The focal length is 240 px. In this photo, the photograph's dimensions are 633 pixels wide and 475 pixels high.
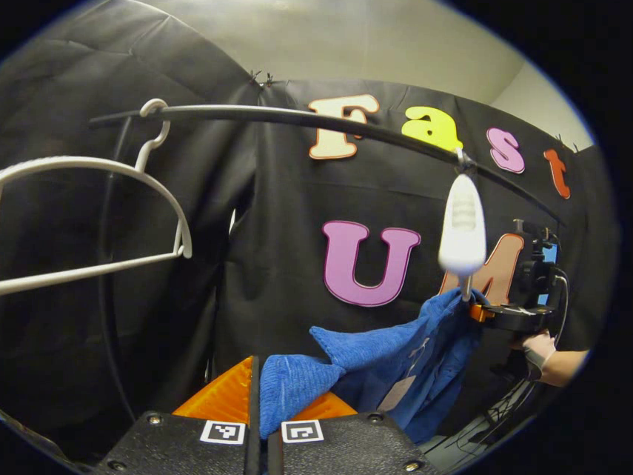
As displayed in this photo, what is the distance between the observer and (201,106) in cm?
16.2

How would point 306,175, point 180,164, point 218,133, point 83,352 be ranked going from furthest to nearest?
point 306,175 → point 218,133 → point 180,164 → point 83,352

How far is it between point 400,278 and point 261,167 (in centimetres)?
63.0

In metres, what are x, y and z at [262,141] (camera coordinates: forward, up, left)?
(0.821, 0.421, 0.188)

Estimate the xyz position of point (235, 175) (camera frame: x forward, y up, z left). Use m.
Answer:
(0.718, 0.236, 0.255)

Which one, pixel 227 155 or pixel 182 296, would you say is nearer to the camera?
pixel 182 296

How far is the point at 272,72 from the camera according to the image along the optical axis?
0.890 meters

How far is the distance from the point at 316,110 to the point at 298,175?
317mm

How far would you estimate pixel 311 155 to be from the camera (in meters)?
0.780

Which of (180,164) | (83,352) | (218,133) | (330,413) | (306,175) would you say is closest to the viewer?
(330,413)

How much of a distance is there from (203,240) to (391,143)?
1.900 ft

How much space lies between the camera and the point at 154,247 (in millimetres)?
440

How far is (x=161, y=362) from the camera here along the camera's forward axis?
47.9 cm

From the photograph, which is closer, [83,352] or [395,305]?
[83,352]

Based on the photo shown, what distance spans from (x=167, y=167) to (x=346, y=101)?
27.21 inches

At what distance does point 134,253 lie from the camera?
0.387m

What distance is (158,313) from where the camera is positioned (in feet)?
1.531

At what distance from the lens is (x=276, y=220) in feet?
2.558

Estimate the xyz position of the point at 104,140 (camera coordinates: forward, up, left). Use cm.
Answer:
(26.6, 21.8, 36.9)

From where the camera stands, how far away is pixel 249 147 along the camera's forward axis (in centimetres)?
79.0

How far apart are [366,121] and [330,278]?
623 millimetres

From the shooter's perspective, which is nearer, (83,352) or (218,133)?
(83,352)

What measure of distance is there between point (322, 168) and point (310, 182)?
69mm
